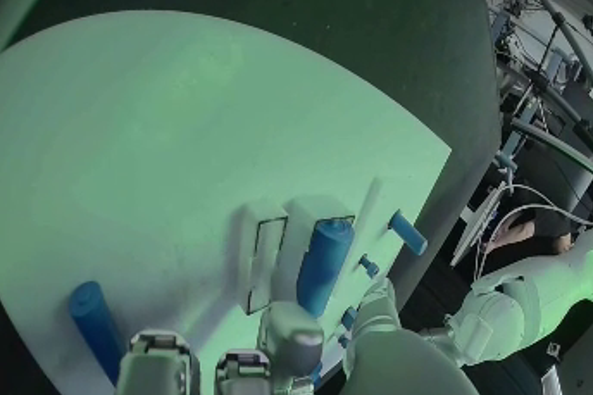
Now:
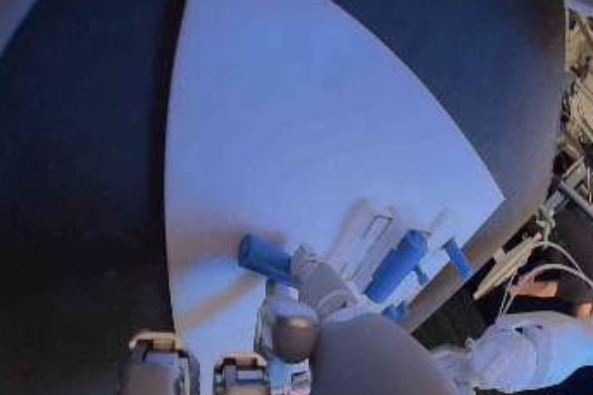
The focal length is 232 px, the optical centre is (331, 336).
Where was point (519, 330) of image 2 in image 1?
[499, 289]
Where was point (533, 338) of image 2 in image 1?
[516, 294]
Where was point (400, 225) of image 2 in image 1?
[305, 219]
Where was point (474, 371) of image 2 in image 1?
[458, 350]
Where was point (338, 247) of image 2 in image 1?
[239, 274]
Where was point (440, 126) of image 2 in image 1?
[322, 78]
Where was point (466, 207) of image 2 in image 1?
[404, 172]
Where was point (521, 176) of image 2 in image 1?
[466, 120]
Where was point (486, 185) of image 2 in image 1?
[426, 140]
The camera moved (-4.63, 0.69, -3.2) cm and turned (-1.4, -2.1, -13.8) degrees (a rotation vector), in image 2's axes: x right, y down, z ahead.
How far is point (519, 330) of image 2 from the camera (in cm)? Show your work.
In image 1: (499, 289)
Lens distortion: too large to triangulate
Depth by eye ≈ 35.4 cm
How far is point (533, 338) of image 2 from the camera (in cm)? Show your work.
In image 1: (516, 294)
Lens distortion: too large to triangulate
Depth by eye ≈ 32.3 cm
